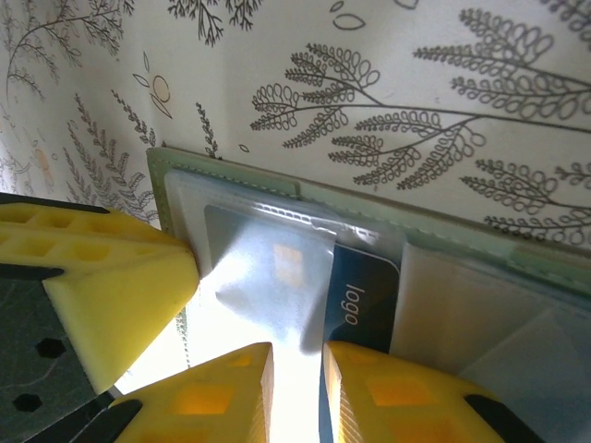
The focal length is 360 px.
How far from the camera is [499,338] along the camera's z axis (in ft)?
0.215

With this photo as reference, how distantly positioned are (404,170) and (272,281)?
0.049 m

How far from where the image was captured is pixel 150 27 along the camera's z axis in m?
0.094

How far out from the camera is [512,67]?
0.167 feet

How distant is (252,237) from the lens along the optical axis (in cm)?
9.6

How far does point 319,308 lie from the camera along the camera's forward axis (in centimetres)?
9.1

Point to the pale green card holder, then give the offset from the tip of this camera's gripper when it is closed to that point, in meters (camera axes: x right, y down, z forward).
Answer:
(159, 175), offset (-0.046, -0.050, 0.023)

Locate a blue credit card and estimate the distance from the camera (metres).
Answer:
(360, 295), 0.082 metres

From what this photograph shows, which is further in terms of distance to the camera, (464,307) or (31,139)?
(31,139)

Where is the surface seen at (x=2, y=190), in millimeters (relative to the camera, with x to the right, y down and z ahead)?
(-220, -23, 265)

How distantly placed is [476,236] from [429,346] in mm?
27

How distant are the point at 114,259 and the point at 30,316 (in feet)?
0.070

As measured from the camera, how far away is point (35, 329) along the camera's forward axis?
83 millimetres

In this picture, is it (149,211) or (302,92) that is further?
(149,211)

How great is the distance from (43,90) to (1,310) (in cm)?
11.3

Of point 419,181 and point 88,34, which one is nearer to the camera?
point 419,181

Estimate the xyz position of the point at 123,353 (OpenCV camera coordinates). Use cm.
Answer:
(-4.6, 3.5, 9.5)

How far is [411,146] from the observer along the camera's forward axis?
0.064 m

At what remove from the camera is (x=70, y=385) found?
9.0cm
